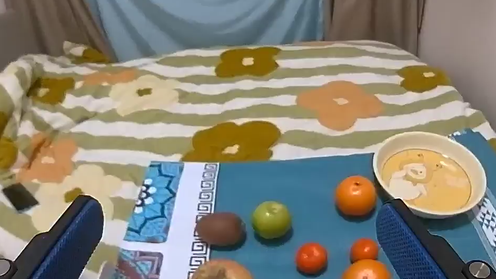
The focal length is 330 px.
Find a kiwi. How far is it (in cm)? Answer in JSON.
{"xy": [221, 229], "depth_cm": 39.9}
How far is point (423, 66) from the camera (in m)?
1.21
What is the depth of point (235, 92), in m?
1.16
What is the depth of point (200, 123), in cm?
101.8
